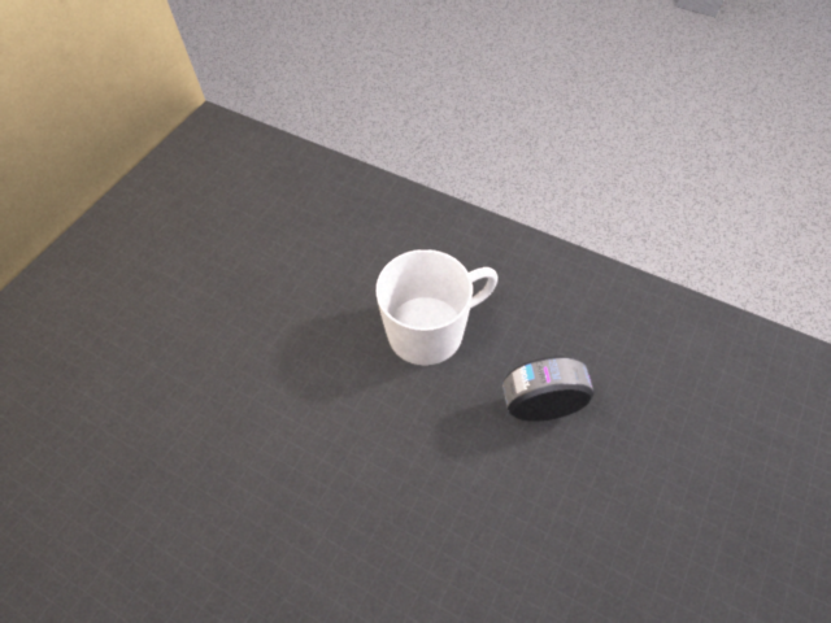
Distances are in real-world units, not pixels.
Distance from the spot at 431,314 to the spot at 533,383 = 0.17m
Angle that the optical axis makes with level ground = 58°
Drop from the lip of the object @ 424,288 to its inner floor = 0.08m
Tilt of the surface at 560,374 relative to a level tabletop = 6°
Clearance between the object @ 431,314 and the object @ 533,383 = 0.07m
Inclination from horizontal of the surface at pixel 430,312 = 0°
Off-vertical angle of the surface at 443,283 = 4°
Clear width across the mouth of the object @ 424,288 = 0.09m
